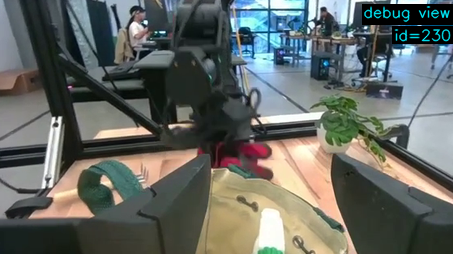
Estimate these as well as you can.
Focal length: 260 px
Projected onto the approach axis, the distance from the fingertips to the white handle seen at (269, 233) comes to 0.019 meters.
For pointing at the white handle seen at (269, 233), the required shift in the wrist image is down.
